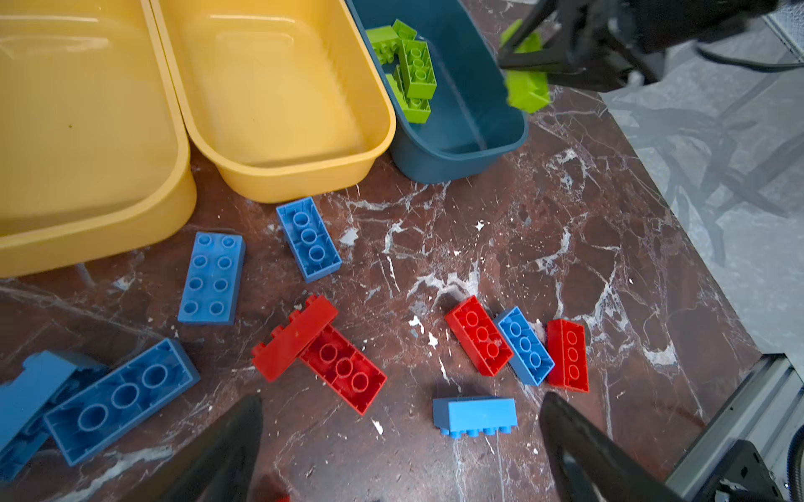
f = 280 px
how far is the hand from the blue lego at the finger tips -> 165 millimeters
